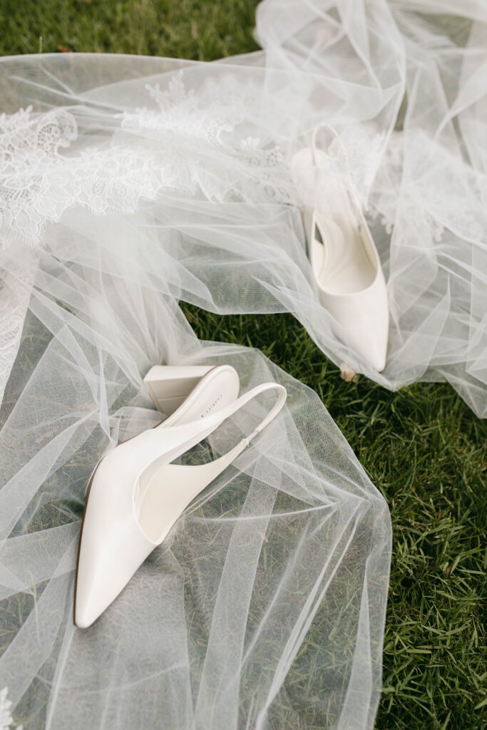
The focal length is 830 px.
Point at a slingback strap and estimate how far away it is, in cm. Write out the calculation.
Location: (224, 413)
Edges: (155, 429), (286, 396)
Size in pixels = sqrt((286 - 155)^2 + (429 - 396)^2) = 135 px
Real size ≈ 10.6 cm
Depth = focal length * real size / size in pixels = 830 * 10.6 / 135 = 65.2 cm
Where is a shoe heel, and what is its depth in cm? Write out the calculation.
Location: (173, 384)
Edges: (150, 396), (212, 365)
Size in pixels = sqrt((212 - 150)^2 + (396 - 365)^2) = 69 px
Real size ≈ 5.8 cm
Depth = focal length * real size / size in pixels = 830 * 5.8 / 69 = 69.8 cm
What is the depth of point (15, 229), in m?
0.655
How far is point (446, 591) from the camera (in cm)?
70.2
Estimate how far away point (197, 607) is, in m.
0.600
